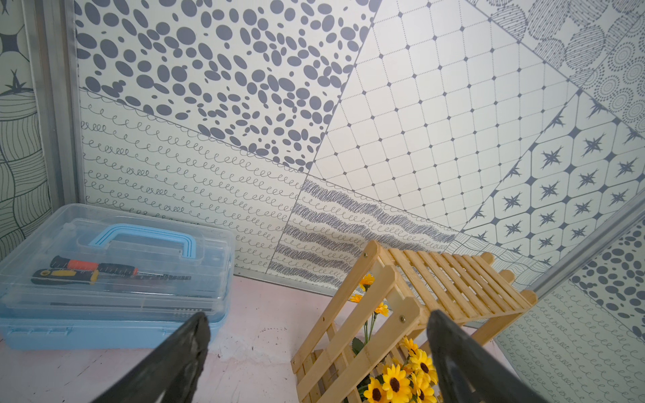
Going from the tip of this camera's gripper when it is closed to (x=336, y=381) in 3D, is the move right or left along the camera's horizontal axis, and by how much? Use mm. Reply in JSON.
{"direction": "right", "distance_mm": 23}

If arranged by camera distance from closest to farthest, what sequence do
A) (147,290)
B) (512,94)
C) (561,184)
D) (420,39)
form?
(147,290) < (420,39) < (512,94) < (561,184)

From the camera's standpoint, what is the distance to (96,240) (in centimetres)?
31.5

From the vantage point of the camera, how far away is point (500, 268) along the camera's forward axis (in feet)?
2.149

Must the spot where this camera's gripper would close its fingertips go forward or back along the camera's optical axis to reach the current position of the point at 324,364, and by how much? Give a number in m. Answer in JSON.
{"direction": "forward", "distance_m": 0.229}

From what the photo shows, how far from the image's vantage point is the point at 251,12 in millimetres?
323

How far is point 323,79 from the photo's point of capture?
373mm

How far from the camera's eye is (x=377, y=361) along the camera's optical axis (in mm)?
250

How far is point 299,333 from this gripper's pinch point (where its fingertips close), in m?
0.428

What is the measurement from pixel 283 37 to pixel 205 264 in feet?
1.167

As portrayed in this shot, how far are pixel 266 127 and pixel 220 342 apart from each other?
36.1cm

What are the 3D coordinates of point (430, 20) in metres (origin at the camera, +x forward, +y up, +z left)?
(0.349, 0.255, -0.174)

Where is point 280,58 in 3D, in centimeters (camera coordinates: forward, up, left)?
(35.3, 20.2, 5.9)

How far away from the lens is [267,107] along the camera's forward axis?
38.5 cm

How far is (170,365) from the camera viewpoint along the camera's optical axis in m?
0.071

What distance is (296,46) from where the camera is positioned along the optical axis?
1.139 ft

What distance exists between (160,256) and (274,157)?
23.8 centimetres

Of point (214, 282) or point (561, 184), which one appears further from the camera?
point (561, 184)

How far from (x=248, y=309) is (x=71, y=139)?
0.406m

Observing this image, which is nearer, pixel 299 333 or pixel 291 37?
pixel 291 37

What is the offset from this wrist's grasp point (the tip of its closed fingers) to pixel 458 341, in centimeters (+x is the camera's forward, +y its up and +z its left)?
(-2.0, 0.5, -4.7)

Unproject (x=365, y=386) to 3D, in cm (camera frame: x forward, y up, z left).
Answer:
(30.3, -23.9, -6.3)

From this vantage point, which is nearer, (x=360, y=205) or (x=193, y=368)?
(x=193, y=368)

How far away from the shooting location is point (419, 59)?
37.3 cm

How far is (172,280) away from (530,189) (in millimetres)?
756

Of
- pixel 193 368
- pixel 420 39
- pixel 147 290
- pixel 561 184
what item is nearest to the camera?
pixel 193 368

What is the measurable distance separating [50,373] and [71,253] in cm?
13.9
